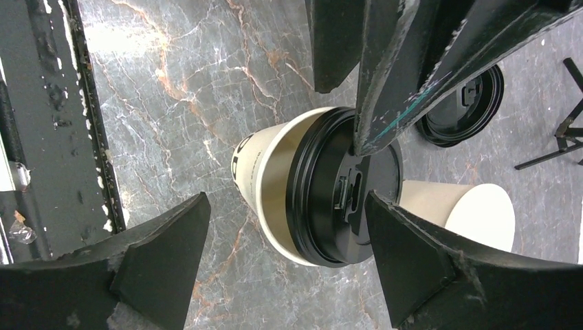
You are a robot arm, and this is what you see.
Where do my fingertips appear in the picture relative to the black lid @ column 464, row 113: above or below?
Below.
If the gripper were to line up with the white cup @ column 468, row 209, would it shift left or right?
Right.
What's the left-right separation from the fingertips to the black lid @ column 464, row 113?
Right 202 mm.
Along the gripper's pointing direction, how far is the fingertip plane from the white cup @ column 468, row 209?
32 mm.
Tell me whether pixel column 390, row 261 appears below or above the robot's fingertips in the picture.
Below.
